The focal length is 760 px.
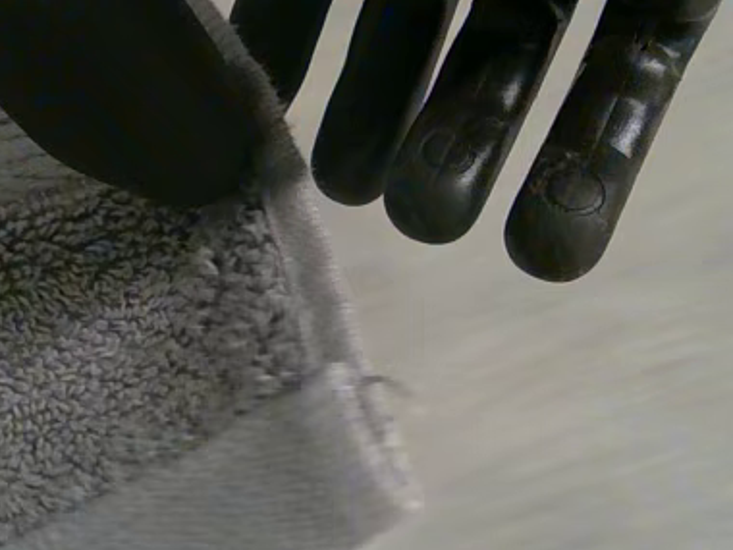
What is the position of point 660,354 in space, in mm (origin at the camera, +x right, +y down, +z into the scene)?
(218, 59, 577)

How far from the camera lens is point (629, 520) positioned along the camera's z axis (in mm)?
606

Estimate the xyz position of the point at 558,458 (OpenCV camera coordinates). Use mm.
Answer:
(150, 144, 609)

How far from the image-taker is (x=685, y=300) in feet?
1.854

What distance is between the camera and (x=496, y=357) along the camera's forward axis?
23.76 inches

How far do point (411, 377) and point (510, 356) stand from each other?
0.081 meters

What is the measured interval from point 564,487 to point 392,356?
170mm

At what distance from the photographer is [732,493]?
58.6 centimetres

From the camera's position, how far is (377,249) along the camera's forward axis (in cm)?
60.7

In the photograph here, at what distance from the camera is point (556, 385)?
0.597 meters

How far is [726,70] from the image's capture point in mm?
530

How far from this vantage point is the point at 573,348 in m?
0.589

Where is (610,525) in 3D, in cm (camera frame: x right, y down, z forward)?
(19.1, 19.7, 61.1)

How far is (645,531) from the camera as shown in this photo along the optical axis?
60.6 centimetres
